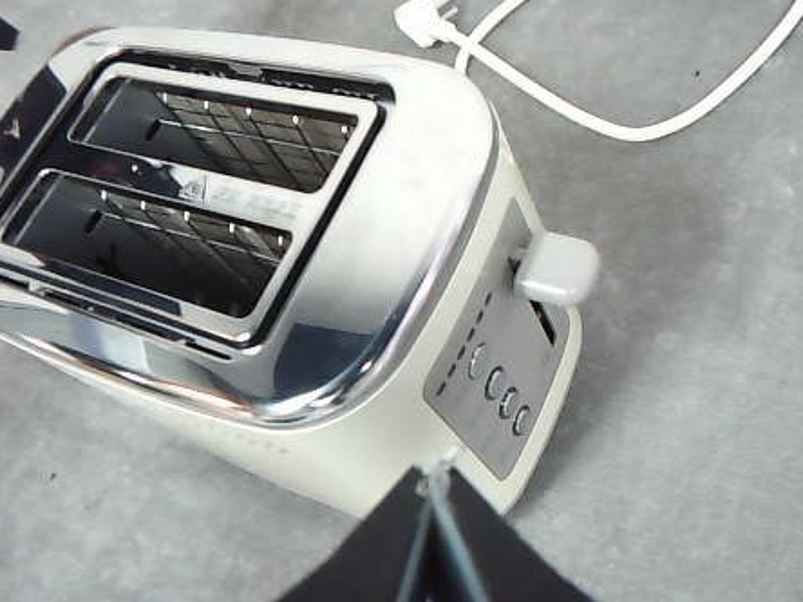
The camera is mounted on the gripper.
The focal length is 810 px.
Suppose the wrist-camera picture is spun 180 degrees. Of the button at x=494, y=382 or the toaster at x=281, y=243, which ends up closer to the image's top?
The button.
Someone directly behind the camera, looking where it looks, wants to face the toaster at x=281, y=243. Should they turn left or right?
Left.
If you had to point to where the toaster at x=281, y=243 isn't, would you point right or left of centre?
Right.
If you cropped rows off the top of the photo one at a time, which of the button at x=494, y=382 or the toaster at x=281, y=243 would disappear first?
The toaster.
